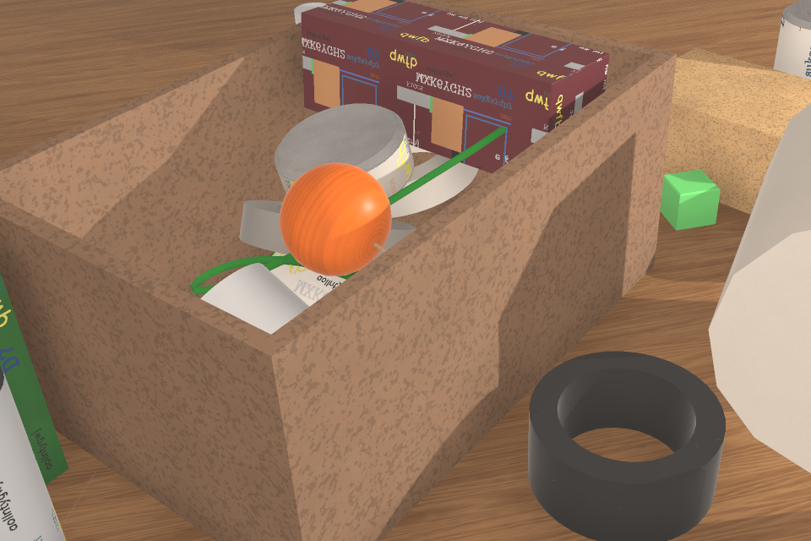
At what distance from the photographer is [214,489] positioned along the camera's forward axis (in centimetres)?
52.7

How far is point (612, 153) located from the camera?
2.066 ft

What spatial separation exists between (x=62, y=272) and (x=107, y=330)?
3.8 centimetres

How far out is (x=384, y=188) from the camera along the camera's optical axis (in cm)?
61.1

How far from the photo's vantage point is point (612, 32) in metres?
1.14

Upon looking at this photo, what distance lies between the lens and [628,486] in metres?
0.52

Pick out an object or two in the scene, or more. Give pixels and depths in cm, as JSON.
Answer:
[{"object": "box", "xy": [447, 75], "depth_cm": 64.0}, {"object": "can", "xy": [349, 143], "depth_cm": 61.7}]

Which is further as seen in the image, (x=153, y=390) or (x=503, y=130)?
(x=503, y=130)

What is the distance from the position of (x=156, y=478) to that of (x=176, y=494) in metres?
0.02

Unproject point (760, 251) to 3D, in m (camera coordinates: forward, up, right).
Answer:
(0.267, 0.005, 0.095)

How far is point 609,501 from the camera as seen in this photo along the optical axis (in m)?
0.53

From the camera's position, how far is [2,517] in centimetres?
49.8

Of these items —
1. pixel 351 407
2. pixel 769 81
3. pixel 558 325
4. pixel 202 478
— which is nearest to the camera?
pixel 351 407

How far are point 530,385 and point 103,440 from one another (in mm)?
268

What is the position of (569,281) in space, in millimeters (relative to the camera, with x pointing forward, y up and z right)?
(642, -7, 106)

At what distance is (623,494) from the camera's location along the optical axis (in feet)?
1.71

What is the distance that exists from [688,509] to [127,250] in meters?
0.39

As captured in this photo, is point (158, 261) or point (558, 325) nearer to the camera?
point (558, 325)
